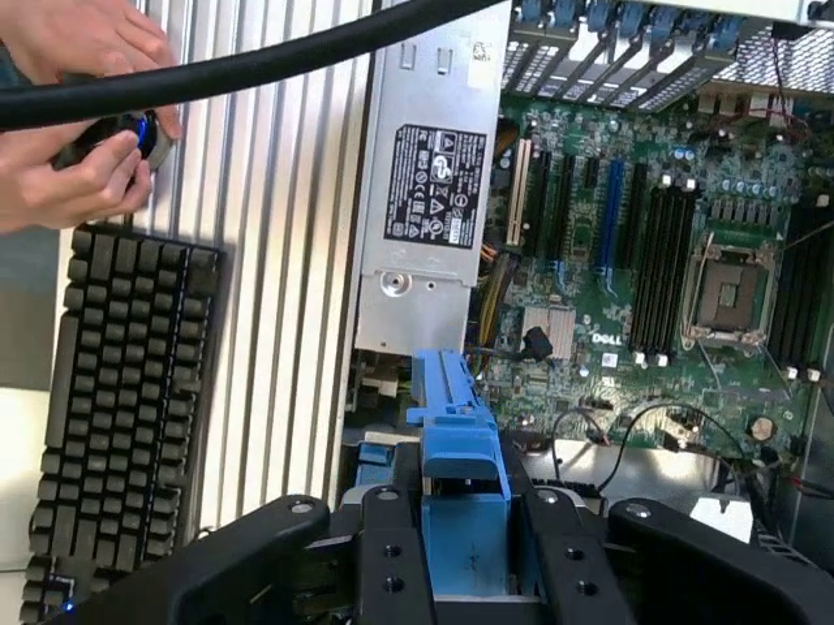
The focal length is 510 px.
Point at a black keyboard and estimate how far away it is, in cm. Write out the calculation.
Pixel: (132, 358)
Opposite edges: (48, 422), (190, 443)
Apparent size = √((190 − 48)² + (443 − 422)²) = 144 px
Real size ≈ 12.2 cm
Distance from the camera = focal length × real size / apparent size = 510 × 12.2 / 144 = 43.2 cm
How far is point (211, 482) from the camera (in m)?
0.477
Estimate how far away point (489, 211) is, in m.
0.438
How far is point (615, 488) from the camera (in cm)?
46.8
